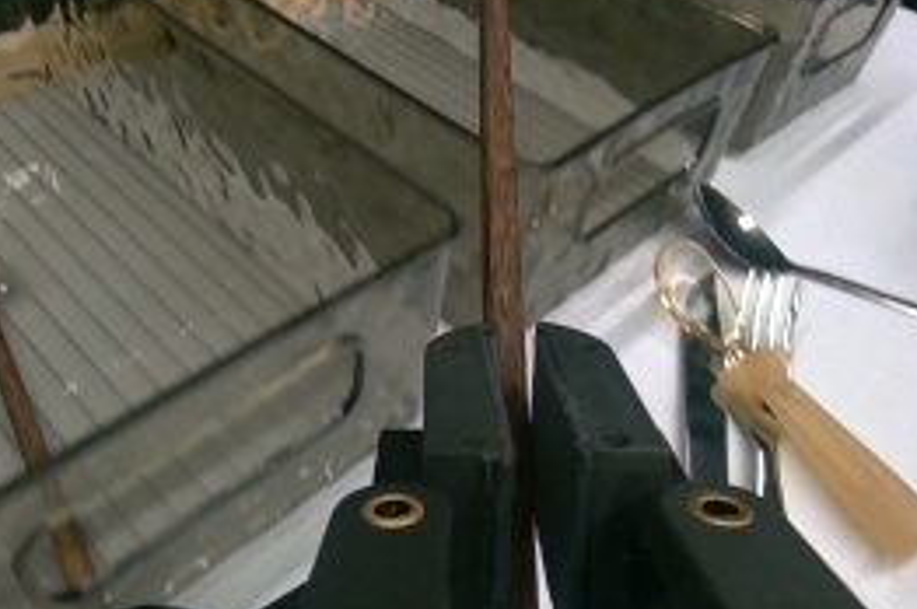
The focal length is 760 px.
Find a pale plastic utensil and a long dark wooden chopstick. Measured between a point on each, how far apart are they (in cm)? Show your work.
Pale plastic utensil: pixel (757, 390), depth ~ 25.2 cm
Long dark wooden chopstick: pixel (71, 554), depth ~ 14.8 cm
Difference across the image ~ 18.0 cm
Depth difference = 25.2 - 14.8 = 10.4 cm
Straight-line distance = sqrt(difference across the image**2 + depth difference**2) = sqrt(18.0**2 + 10.4**2) = 20.8 cm
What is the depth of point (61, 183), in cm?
29.3
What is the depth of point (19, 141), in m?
0.31
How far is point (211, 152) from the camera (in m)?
0.26
